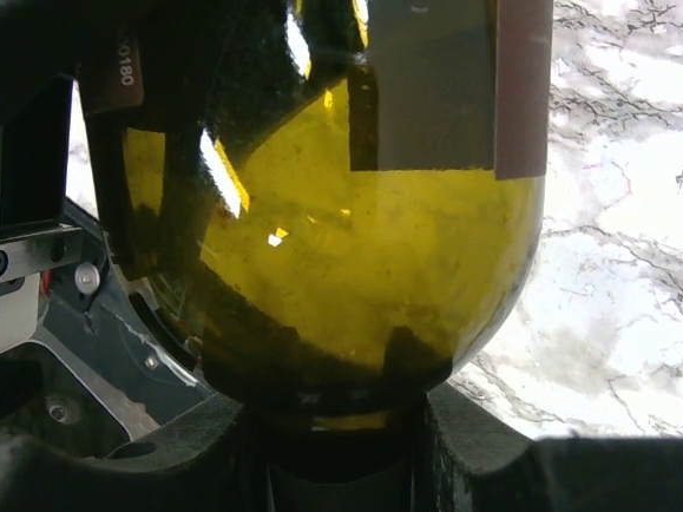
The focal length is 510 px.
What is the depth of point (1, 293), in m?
0.12
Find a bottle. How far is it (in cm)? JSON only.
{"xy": [317, 129], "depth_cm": 7.5}
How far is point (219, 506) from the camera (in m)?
0.07
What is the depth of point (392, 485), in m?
0.11
